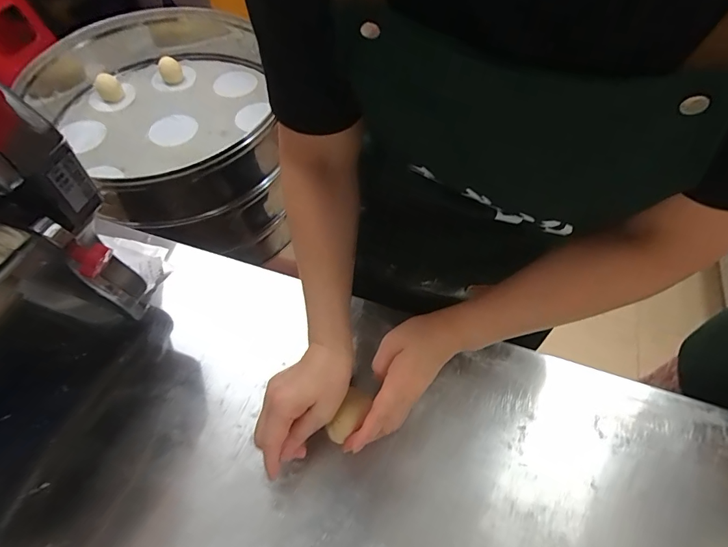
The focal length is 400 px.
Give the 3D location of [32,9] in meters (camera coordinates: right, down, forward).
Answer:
(-1.306, -1.039, 1.617)

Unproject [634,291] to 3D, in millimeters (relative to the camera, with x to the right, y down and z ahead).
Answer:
(220, 14, 325)

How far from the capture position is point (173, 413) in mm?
652

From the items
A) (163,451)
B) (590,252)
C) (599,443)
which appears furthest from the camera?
(163,451)

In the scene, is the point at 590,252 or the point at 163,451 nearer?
the point at 590,252

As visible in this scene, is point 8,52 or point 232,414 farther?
point 8,52

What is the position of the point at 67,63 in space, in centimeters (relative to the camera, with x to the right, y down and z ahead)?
(-62.6, -44.3, 86.5)

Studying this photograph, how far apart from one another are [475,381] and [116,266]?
0.432 m

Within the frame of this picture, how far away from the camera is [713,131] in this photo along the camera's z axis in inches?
8.33

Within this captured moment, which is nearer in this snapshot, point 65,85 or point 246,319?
point 246,319

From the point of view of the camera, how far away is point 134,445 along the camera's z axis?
0.617 meters

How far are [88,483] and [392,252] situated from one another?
53.1 cm

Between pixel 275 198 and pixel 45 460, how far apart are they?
0.567 metres

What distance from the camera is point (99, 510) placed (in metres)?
0.580

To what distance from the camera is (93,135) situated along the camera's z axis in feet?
2.709

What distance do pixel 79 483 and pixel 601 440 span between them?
675mm

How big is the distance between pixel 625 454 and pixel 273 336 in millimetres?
574

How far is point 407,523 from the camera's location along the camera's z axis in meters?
0.396

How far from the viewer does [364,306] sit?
1.723ft

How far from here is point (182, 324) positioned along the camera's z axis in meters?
0.661

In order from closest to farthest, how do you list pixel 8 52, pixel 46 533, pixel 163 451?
pixel 46 533 < pixel 163 451 < pixel 8 52

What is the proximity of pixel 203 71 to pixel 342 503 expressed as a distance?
939 mm

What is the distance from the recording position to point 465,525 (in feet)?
1.295
